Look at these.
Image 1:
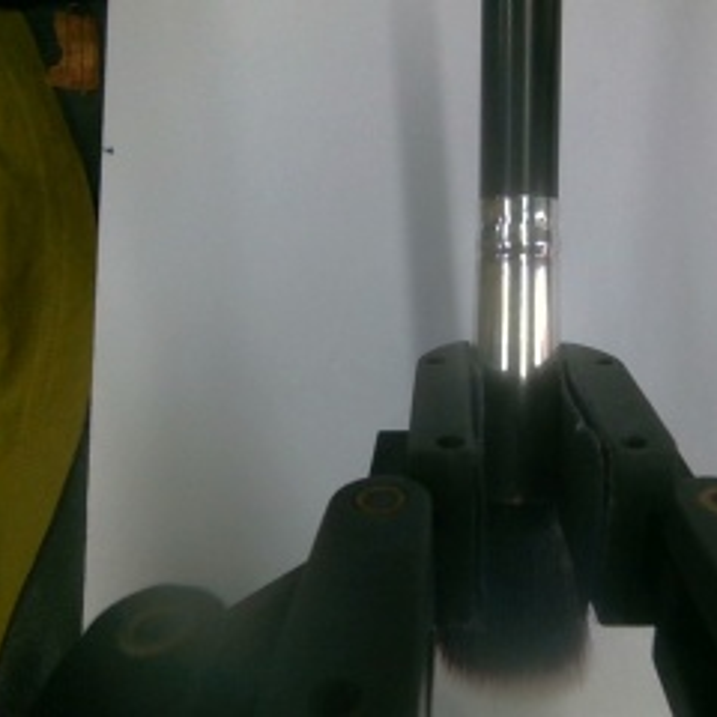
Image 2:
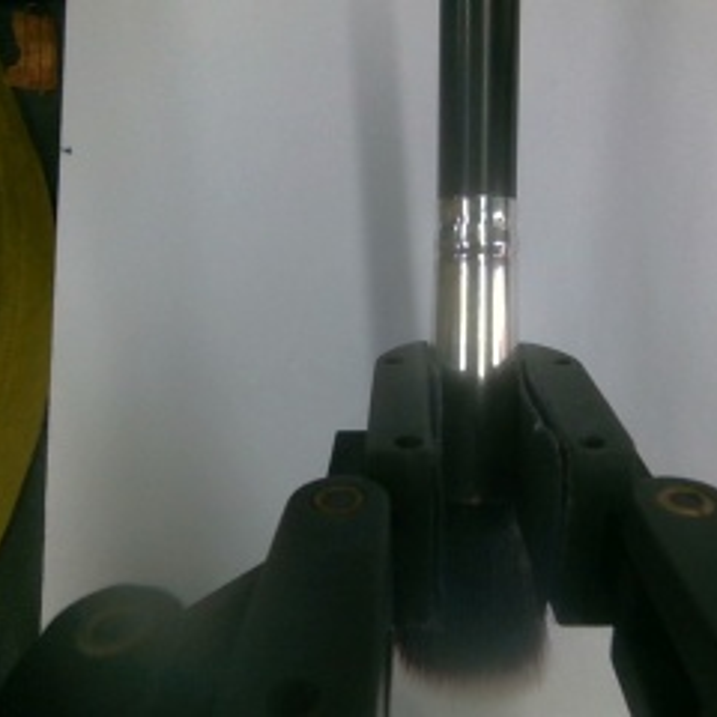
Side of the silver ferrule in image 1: right.
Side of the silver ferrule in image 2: right.
